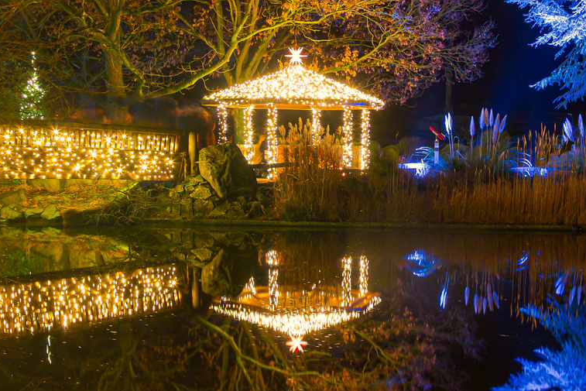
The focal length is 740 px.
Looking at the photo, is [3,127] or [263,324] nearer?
[263,324]

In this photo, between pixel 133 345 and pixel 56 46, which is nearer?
pixel 133 345

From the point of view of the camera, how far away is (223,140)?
18425mm

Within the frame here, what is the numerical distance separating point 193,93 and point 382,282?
23.7 m

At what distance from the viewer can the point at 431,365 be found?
4718mm

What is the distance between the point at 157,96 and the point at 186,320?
41.1 feet

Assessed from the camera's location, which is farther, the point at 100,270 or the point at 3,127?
the point at 3,127

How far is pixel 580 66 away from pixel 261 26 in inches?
399

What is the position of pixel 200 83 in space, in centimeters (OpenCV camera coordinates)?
(-346, -430, 2860)

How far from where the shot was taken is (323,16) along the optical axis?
696 inches

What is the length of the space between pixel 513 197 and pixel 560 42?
470 inches

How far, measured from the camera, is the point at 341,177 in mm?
12036

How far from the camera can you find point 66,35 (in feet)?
54.1

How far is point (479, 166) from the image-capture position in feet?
40.2

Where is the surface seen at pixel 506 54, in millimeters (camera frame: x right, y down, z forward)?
(11520, -7580, 38745)

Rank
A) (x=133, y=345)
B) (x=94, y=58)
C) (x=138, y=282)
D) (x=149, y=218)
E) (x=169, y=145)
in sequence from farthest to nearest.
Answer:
1. (x=94, y=58)
2. (x=169, y=145)
3. (x=149, y=218)
4. (x=138, y=282)
5. (x=133, y=345)

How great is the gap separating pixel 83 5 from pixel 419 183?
9.52 meters

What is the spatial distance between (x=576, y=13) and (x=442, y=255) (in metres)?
14.4

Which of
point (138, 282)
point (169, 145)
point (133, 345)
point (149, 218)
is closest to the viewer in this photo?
point (133, 345)

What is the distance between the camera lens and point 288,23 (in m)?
17.6

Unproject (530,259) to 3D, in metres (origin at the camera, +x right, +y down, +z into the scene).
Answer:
(2.79, 0.76, 8.56)

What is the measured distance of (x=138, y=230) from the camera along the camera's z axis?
11427 millimetres

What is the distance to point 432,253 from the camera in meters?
9.03
